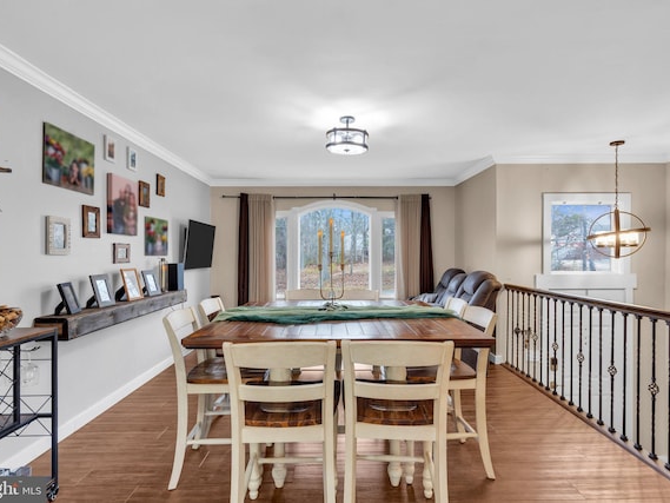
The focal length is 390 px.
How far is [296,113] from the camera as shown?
329 centimetres

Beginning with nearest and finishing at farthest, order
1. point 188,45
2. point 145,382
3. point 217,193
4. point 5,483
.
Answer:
point 5,483, point 188,45, point 145,382, point 217,193

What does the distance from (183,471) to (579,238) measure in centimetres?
493

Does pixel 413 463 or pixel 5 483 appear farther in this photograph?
pixel 413 463

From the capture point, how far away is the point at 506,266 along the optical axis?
481 centimetres

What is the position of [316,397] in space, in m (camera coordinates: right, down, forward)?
(-0.08, 0.66, 1.80)

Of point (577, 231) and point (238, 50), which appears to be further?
point (577, 231)

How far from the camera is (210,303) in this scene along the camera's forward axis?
3154mm

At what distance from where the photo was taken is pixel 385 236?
6.40 meters

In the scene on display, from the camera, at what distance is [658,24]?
201cm

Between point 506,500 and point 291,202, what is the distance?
16.6 ft

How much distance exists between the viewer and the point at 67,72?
2630 millimetres

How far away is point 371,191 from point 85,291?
4.28m

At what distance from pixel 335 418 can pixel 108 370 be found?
8.05 feet

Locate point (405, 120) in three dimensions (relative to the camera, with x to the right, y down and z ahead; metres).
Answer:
(0.63, -1.15, 3.48)

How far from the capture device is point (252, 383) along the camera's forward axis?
2.22 m

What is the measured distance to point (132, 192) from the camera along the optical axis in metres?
3.90

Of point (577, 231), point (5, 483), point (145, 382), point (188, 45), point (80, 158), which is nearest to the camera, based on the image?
point (5, 483)

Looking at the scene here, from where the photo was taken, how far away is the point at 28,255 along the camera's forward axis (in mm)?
2567

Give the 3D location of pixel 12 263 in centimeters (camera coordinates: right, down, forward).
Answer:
(-196, 7, 243)

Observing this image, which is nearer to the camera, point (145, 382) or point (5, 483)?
point (5, 483)

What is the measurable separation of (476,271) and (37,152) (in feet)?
14.9

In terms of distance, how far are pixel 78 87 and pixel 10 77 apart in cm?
46
